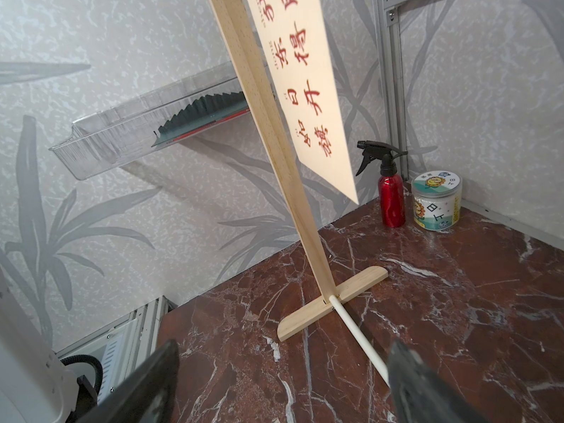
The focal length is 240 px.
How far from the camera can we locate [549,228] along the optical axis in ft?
1.374

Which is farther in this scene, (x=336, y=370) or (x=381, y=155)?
(x=381, y=155)

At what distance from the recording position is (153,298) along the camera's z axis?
2.036 feet

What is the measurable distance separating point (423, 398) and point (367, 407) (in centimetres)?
30.6

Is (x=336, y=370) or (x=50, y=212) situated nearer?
(x=336, y=370)

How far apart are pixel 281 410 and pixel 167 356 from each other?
33.1cm

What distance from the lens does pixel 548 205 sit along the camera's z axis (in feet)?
1.329

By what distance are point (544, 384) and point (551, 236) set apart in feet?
0.833

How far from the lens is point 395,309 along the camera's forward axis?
0.391 meters

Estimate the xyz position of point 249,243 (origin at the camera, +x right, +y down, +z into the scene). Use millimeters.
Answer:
(-90, 82, 646)

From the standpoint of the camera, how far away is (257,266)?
1.929 feet

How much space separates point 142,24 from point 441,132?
0.619m

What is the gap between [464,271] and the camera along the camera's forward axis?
1.313 feet

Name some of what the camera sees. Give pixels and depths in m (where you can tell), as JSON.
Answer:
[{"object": "red spray bottle", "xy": [392, 194], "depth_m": 0.494}, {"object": "white dowel", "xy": [357, 334], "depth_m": 0.358}, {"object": "hanging postcard", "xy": [305, 92]}, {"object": "jar", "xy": [434, 201], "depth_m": 0.454}]

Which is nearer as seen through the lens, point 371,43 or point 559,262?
point 559,262

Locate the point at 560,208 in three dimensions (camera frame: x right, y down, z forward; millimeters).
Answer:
(456, -4, 392)

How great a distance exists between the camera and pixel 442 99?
1.627 ft

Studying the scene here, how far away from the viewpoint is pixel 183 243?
58.9 cm
